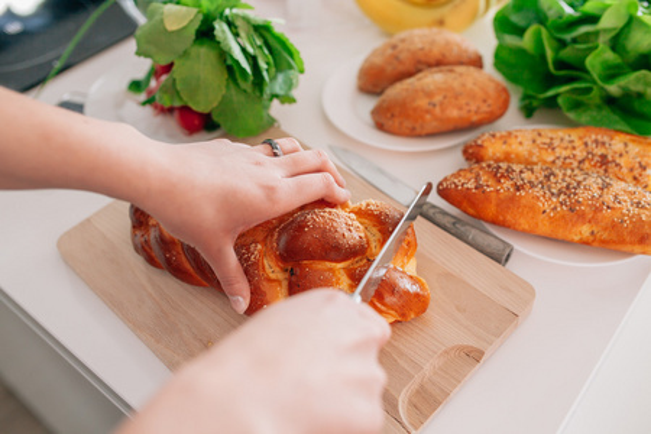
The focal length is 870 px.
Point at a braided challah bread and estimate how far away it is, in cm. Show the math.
Pixel: (301, 255)
Edges: (133, 246), (414, 264)
Size in pixels = sqrt((414 - 133)^2 + (264 - 246)^2) = 282 px
True size ≈ 24.5 cm
Distance from the camera = focal length * true size / size in pixels = 870 * 24.5 / 282 = 75.6 cm
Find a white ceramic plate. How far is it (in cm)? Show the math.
Pixel: (362, 122)
Edges: (323, 90), (459, 143)
Size in pixels = sqrt((459 - 323)^2 + (143 - 90)^2) = 146 px
True size ≈ 17.0 cm
Distance from the camera = focal length * true size / size in pixels = 870 * 17.0 / 146 = 101.3 cm
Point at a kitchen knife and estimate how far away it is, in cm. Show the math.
Pixel: (428, 209)
Edges: (330, 148), (509, 258)
Size in pixels = sqrt((509 - 330)^2 + (258 - 148)^2) = 210 px
True size ≈ 20.8 cm
Distance from the camera = focal length * true size / size in pixels = 870 * 20.8 / 210 = 86.2 cm
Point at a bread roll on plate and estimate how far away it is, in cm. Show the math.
Pixel: (440, 101)
Edges: (371, 113), (508, 91)
Size in pixels = sqrt((508 - 371)^2 + (113 - 91)^2) = 139 px
True size ≈ 15.1 cm
Distance from the camera = focal length * true size / size in pixels = 870 * 15.1 / 139 = 94.5 cm
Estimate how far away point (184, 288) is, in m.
0.82
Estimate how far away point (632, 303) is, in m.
0.81
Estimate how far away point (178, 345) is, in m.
0.78
